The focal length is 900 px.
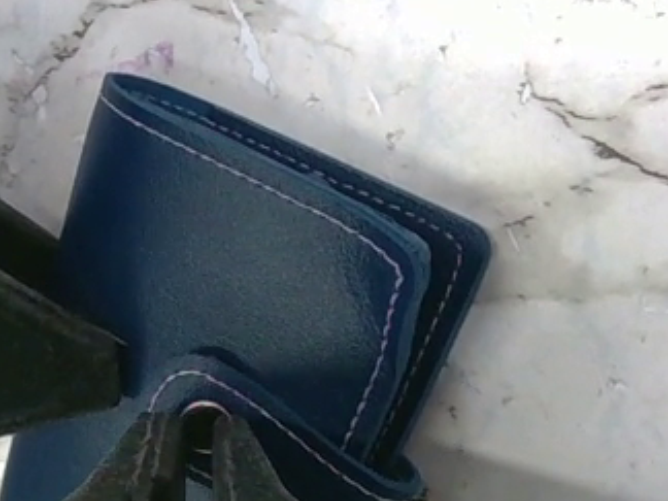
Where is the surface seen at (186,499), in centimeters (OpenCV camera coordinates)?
(-2.4, 4.1, 14.2)

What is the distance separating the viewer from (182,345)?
0.15 metres

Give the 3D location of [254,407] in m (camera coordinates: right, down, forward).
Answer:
(-0.013, 0.026, 0.144)

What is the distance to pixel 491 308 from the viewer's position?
0.476 ft

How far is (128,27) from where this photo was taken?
176 mm

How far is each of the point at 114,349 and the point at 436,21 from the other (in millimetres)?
76

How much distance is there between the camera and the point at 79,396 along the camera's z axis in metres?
0.15

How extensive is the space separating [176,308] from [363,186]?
0.04m

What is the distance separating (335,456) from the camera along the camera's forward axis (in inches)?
5.60

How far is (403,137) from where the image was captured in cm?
15.0

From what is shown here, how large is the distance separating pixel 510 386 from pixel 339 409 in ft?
0.09

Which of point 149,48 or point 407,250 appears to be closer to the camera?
point 407,250

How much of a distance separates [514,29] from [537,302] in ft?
0.13

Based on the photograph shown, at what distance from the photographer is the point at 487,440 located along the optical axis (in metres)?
0.15

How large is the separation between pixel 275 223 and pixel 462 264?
0.03m

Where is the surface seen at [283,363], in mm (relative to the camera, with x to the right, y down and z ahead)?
(-8, 18, 144)

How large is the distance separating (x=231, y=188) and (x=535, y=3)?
0.05m

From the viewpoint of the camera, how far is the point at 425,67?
14.7 cm

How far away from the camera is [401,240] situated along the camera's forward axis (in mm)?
134

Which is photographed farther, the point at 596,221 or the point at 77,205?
the point at 77,205

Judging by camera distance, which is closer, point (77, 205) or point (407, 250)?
point (407, 250)
